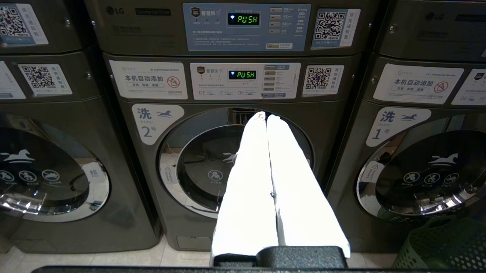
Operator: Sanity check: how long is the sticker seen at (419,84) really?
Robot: 0.194 metres.
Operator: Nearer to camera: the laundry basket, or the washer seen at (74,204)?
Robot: The washer.
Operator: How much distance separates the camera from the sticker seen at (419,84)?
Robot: 0.660 metres.
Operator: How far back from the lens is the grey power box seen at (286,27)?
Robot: 0.572 metres.
